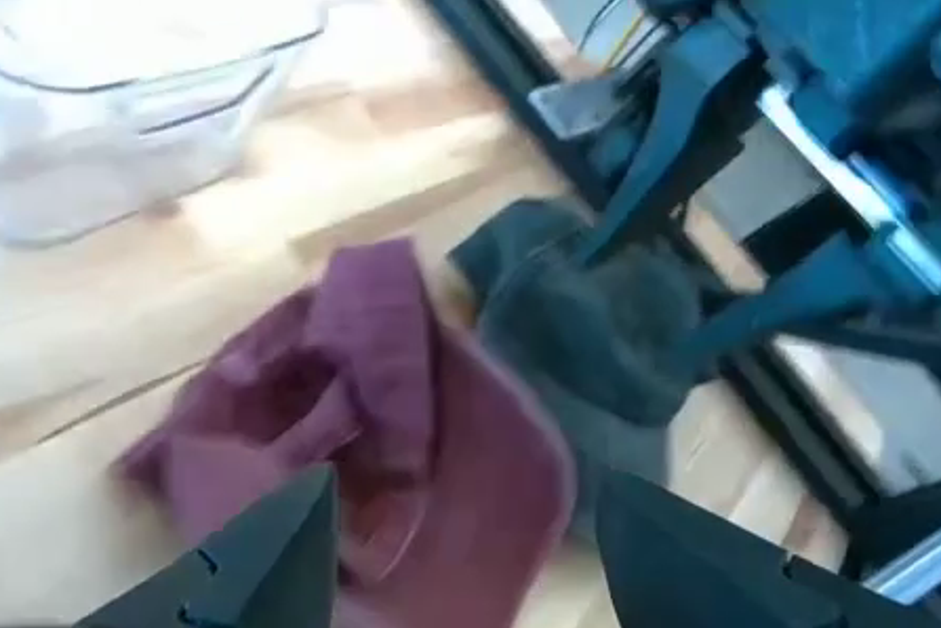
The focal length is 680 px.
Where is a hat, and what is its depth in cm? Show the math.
Position in the image: (584, 327)
Edges: (532, 201), (667, 473)
Size in the image = √((667 − 532)² + (473 − 201)²) = 304 px
True size ≈ 18.6 cm
Depth = focal length × true size / size in the image = 680 × 18.6 / 304 = 41.6 cm
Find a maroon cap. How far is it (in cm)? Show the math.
Position in the image: (354, 384)
Edges: (243, 331), (513, 620)
Size in the image = √((513 − 243)² + (620 − 331)²) = 396 px
True size ≈ 19.1 cm
Depth = focal length × true size / size in the image = 680 × 19.1 / 396 = 32.8 cm
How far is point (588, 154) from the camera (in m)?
0.55
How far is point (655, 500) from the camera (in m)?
0.09
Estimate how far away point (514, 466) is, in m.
0.35
